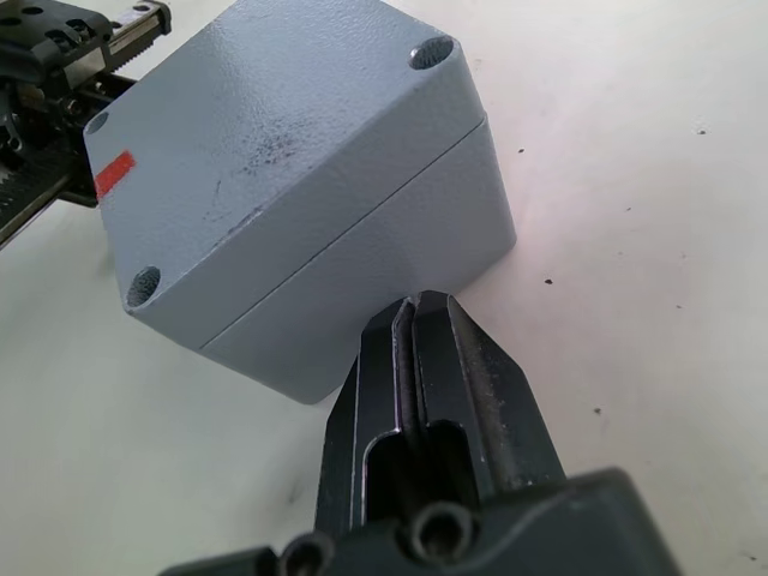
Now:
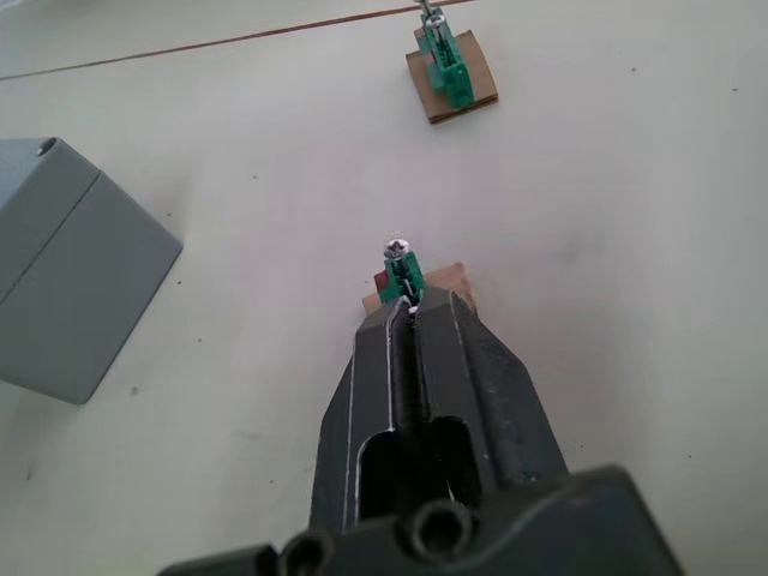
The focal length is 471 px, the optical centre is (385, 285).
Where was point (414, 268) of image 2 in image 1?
moved
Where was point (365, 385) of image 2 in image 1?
on the gripper
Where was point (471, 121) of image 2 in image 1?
out of view
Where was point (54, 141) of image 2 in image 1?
moved
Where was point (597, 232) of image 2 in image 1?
out of view
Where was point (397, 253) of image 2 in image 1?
moved
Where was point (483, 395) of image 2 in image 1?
on the gripper
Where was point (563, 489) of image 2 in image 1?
on the gripper
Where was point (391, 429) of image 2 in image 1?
on the gripper
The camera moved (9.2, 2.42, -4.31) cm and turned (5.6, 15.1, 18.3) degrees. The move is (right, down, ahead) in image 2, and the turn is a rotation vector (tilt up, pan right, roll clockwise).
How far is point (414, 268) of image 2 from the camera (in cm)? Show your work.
In image 1: it moved, so can't triangulate
Depth by eye ~ 10.8 cm
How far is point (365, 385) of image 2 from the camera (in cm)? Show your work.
In image 1: it moves with the camera, so can't triangulate
Depth by eye ~ 7.1 cm
